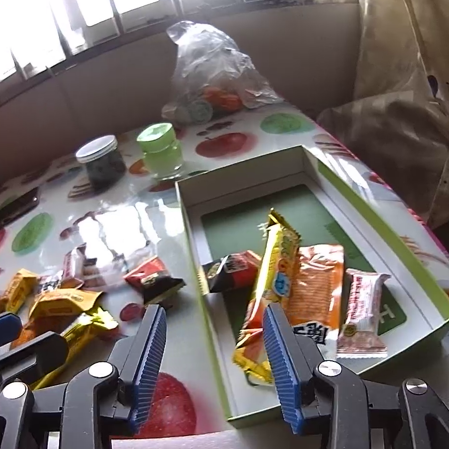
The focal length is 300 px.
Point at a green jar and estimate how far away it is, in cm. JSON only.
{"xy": [162, 155], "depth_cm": 39.2}
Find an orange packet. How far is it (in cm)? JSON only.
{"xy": [313, 310], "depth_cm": 19.1}
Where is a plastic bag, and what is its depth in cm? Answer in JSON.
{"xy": [216, 78], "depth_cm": 48.2}
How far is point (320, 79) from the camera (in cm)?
62.6
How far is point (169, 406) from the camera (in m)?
0.174
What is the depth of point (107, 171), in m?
0.442
